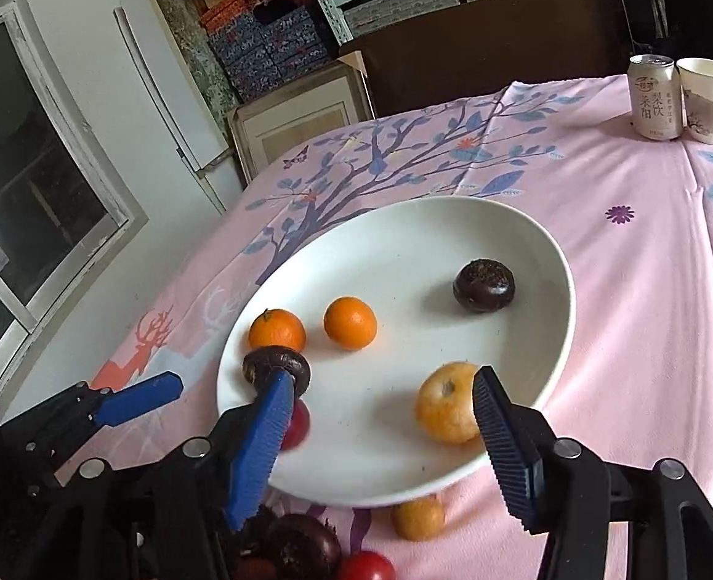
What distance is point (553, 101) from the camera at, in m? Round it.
Approx. 0.44 m.

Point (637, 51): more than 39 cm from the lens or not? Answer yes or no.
Yes.

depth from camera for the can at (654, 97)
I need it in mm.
Approx. 263 mm.

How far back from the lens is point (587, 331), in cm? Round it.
Approx. 20 cm.

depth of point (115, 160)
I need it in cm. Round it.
Approx. 112 cm.

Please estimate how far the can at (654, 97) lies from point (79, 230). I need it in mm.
Approx. 1595 mm.

